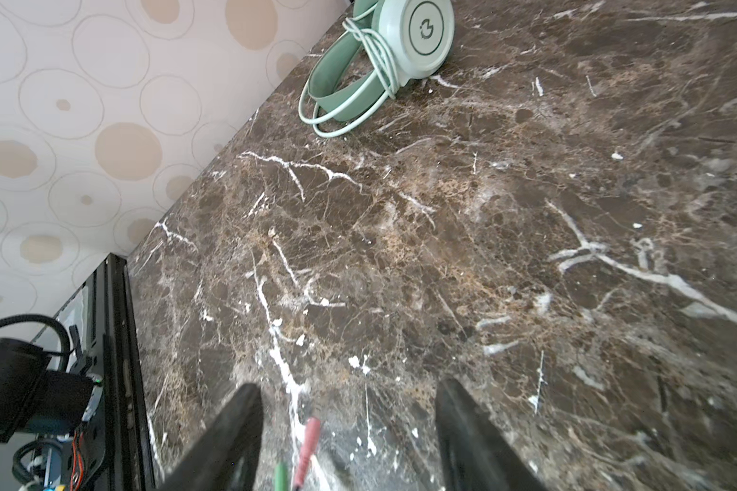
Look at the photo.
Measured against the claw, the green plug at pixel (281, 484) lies left.
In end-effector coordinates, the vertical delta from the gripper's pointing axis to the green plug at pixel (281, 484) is 195 mm down.
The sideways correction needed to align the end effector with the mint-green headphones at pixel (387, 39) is 47 mm right.
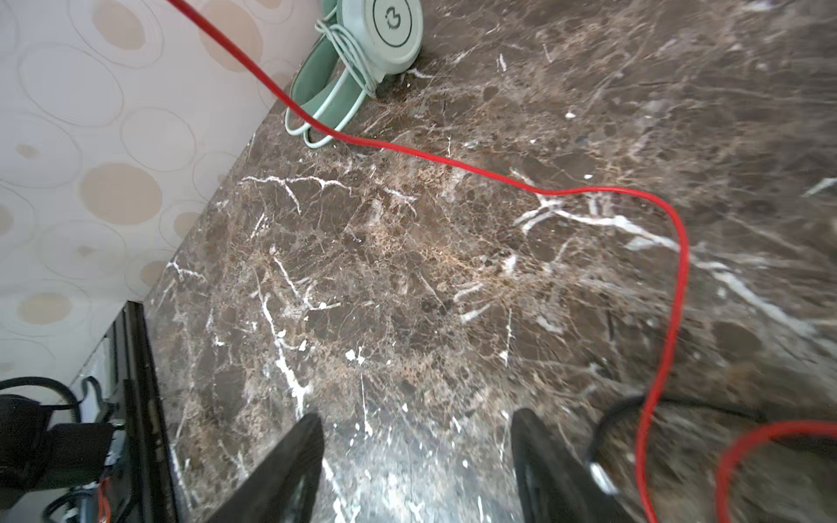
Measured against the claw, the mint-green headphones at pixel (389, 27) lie left.
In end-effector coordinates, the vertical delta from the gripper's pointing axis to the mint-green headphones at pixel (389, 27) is 155 mm up.
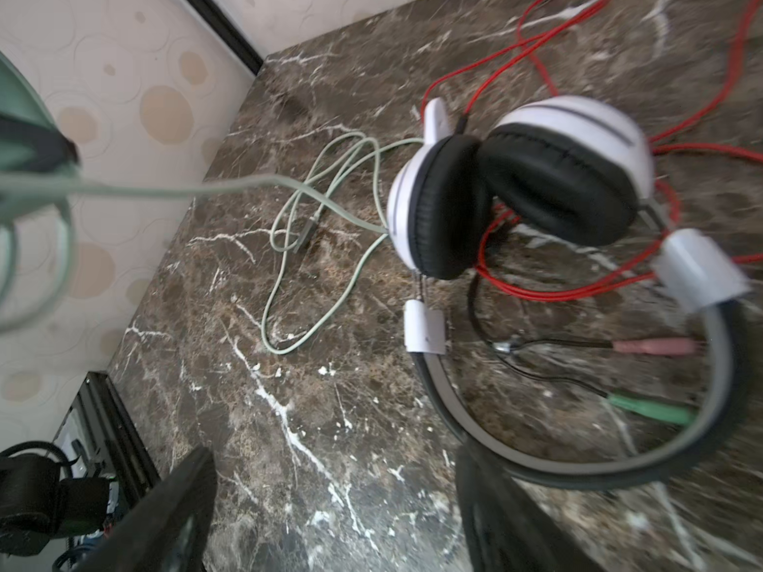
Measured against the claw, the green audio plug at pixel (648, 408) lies right.
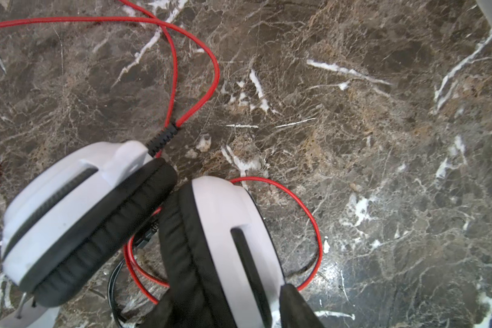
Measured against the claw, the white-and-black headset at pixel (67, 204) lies left.
